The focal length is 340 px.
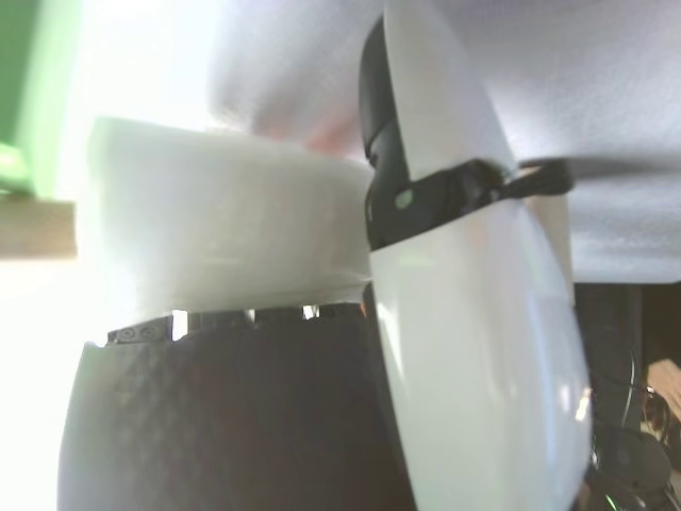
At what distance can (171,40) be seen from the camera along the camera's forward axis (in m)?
0.086

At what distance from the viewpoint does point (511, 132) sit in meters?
0.126

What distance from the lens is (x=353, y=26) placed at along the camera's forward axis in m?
0.082

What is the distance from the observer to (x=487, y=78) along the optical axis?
0.322 feet

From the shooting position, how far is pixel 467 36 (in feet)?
0.274
